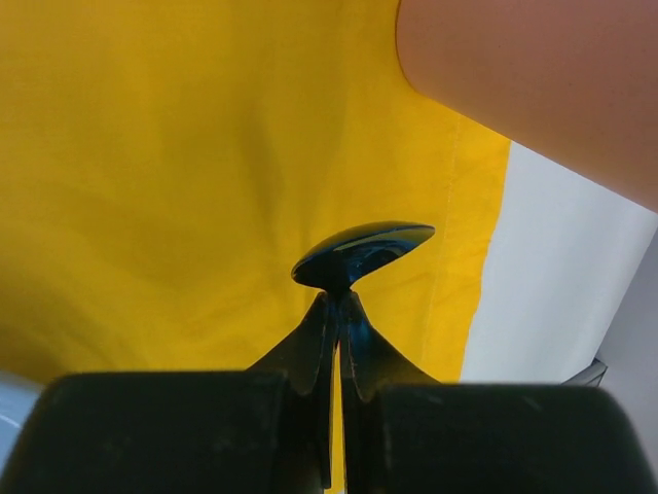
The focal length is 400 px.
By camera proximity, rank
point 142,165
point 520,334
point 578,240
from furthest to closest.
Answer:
point 520,334, point 578,240, point 142,165

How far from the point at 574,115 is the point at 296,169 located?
0.097 m

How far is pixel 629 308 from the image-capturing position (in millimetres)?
482

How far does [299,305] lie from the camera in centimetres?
19.6

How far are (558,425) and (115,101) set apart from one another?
0.134 meters

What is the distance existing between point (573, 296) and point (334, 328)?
350 mm

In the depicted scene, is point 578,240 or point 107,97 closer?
point 107,97

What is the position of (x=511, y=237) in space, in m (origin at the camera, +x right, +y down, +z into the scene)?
(0.118, -0.007, 0.267)

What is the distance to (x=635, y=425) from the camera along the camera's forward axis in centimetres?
53.1

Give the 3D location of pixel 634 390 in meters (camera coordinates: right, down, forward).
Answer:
(0.394, 0.187, 0.521)

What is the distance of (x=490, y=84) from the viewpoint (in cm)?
12.4

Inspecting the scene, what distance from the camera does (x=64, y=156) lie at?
119 mm

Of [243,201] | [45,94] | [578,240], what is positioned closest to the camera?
[45,94]

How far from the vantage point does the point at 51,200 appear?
122mm

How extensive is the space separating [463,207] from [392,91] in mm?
87

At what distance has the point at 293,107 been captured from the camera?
0.485 feet

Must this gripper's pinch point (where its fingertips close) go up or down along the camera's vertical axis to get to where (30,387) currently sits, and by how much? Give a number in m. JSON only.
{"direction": "down", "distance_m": 0.032}

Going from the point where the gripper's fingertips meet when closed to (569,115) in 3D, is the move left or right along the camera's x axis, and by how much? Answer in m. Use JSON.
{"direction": "right", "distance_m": 0.060}

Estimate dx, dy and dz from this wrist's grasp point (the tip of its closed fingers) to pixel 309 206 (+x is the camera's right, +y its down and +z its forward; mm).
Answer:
(-11, -37, 23)

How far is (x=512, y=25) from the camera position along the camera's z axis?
108mm

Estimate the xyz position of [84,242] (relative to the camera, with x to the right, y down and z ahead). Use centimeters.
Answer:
(-8.3, -0.2, 13.3)

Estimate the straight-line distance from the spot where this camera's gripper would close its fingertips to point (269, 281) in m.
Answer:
0.043

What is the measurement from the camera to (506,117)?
12.7 centimetres

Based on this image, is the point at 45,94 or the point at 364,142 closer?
the point at 45,94

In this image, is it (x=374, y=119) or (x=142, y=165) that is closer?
(x=142, y=165)

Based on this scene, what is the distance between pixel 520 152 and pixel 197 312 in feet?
0.636

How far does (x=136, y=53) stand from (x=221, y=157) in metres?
0.041
